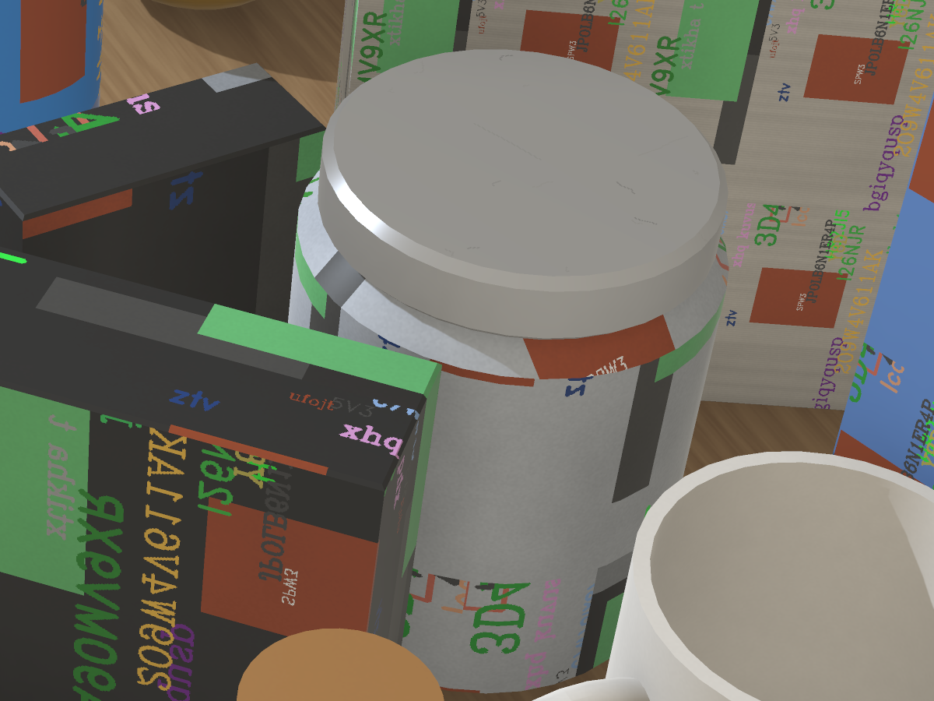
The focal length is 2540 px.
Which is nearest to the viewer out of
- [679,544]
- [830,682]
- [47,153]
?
[679,544]

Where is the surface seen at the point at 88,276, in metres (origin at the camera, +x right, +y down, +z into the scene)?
(-0.071, -0.014, 0.475)

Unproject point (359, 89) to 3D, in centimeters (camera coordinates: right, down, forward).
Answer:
(-2.1, -5.2, 50.3)

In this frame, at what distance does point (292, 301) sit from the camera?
506mm

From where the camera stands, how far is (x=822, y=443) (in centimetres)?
60.9

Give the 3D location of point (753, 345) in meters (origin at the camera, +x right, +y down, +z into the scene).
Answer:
(0.068, -0.001, 0.604)

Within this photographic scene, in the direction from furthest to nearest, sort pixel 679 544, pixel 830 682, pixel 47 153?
pixel 47 153 > pixel 830 682 > pixel 679 544

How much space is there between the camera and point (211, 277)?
54.9 centimetres

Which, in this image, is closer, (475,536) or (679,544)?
(679,544)

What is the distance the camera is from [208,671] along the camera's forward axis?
480mm

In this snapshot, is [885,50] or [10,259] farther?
[885,50]

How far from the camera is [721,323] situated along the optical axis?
600 mm

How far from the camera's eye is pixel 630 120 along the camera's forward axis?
505 mm

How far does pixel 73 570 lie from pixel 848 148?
20.5 centimetres

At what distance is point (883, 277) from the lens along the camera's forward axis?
452mm

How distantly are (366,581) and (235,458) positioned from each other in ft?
0.109

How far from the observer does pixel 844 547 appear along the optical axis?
468 mm

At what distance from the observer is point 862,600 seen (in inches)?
18.65

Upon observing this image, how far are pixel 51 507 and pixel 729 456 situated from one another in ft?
0.639

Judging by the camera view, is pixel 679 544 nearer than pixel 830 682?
Yes

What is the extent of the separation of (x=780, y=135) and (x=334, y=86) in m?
0.175

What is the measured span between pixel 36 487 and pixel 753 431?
0.683ft

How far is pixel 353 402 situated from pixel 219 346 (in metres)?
0.028
